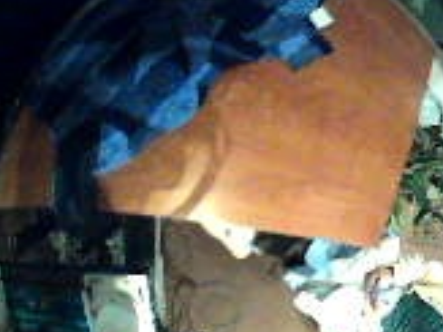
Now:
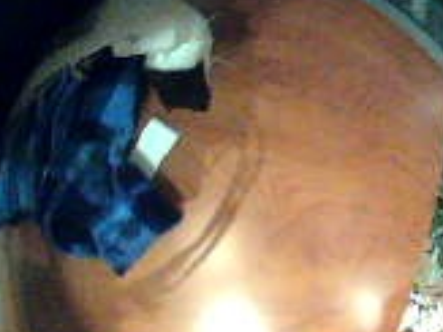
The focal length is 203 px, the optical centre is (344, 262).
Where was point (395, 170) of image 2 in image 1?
[384, 90]
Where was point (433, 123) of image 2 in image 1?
[414, 71]
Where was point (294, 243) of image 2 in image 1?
[309, 111]
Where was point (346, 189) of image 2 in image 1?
[349, 88]
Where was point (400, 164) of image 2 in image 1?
[388, 88]
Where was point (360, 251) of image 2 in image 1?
[354, 138]
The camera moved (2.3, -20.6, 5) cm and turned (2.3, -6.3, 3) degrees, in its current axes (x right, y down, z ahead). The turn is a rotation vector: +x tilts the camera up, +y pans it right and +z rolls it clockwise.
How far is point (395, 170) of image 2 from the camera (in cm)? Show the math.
Same point in image 1: (384, 90)
Lens distortion: too large to triangulate
Depth ~ 29.4 cm
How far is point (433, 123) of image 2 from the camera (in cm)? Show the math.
Same point in image 1: (414, 71)
Lens distortion: too large to triangulate
Depth ~ 30.9 cm
